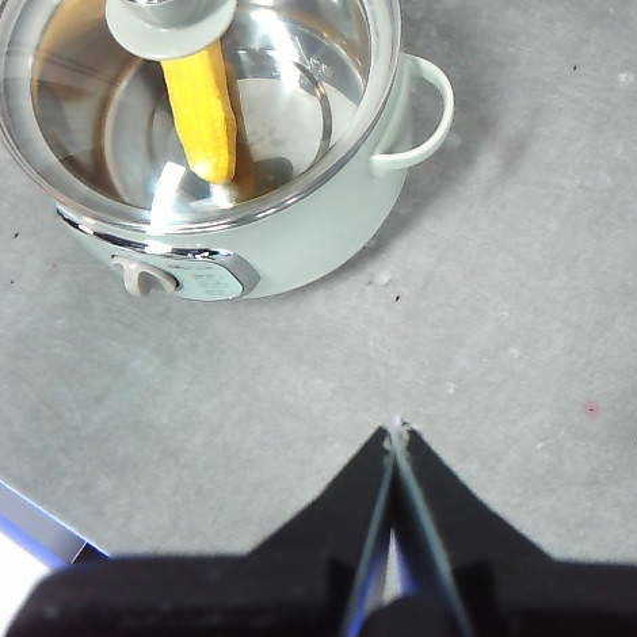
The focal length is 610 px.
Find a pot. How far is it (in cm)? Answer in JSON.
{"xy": [309, 244], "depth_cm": 37.5}
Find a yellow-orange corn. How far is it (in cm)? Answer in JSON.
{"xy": [201, 102], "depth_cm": 35.7}
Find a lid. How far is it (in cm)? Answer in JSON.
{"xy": [309, 81], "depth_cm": 46.1}
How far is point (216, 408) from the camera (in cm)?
43.9
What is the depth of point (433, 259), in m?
0.46
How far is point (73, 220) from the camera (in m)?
0.34
